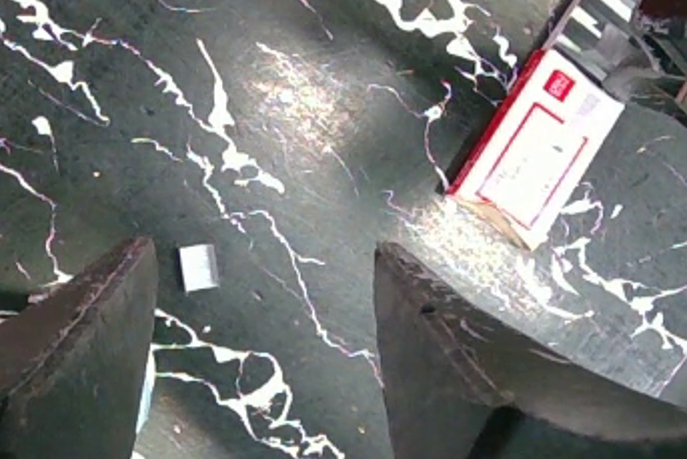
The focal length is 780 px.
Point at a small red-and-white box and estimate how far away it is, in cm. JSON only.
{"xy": [545, 133], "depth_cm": 29.8}
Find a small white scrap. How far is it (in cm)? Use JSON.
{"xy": [199, 271], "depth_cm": 29.2}
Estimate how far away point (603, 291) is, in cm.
31.5
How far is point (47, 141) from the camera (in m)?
0.285
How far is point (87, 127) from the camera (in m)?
0.287
